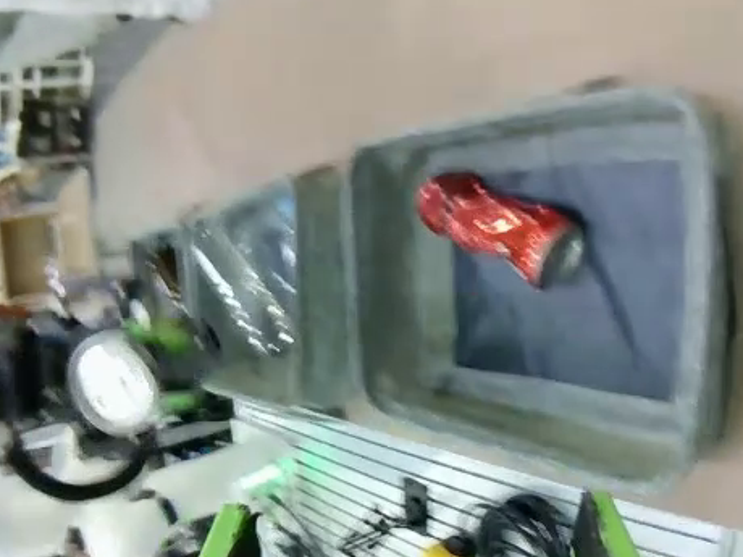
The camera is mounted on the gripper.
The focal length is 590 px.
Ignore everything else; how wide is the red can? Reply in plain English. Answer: The width across the red can works out to 1.7 in.
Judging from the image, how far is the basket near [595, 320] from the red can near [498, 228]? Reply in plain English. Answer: The distance separating the basket and the red can is roughly 3.7 in.
